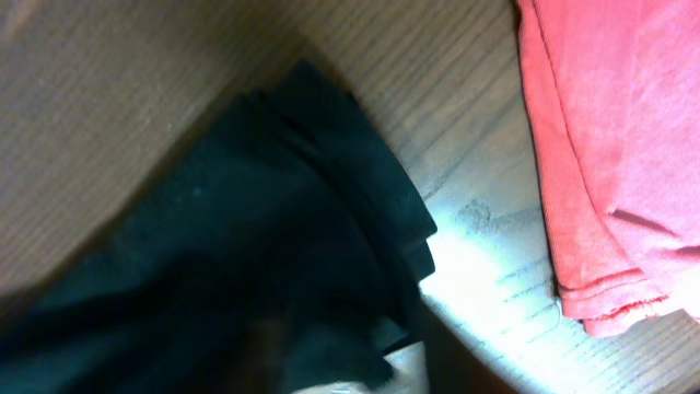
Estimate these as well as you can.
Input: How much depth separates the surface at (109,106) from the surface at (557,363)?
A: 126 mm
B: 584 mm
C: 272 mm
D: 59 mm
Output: D
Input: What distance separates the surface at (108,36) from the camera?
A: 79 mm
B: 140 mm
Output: B
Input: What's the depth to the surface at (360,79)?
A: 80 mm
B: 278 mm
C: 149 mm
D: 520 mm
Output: C
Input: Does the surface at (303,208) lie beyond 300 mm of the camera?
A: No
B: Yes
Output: A
